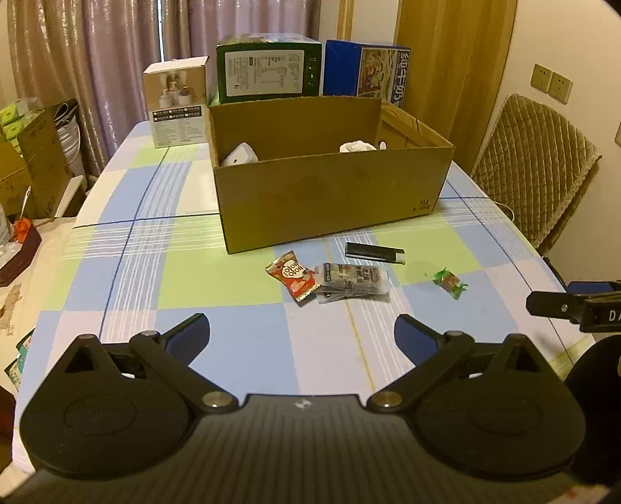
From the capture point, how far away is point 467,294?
0.340m

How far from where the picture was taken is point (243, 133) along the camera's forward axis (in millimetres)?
469

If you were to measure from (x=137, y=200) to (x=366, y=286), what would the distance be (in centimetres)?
40.0

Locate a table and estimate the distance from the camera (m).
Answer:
(128, 271), 0.334 m

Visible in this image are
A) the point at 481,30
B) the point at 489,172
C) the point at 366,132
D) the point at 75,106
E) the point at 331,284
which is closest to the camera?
the point at 331,284

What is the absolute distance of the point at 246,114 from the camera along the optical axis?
444 mm

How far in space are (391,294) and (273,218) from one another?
171 mm

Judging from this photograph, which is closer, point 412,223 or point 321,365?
point 321,365

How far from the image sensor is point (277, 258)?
37.1 cm

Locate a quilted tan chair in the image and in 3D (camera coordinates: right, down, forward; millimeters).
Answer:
(531,166), at (754, -263, 712)

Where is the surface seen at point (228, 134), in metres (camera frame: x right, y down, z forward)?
(-0.128, -0.191, 0.458)

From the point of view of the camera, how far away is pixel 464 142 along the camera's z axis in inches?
38.57

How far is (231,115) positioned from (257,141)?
0.233 ft

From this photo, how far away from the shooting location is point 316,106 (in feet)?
1.561

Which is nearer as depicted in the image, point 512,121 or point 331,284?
point 331,284

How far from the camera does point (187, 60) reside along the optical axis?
0.493 metres

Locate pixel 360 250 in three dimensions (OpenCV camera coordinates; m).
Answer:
(0.075, 0.005, 0.378)

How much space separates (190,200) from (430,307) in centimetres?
39.3

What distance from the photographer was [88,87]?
105.2cm

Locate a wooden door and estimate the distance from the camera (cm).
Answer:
(446, 58), 71.0 cm
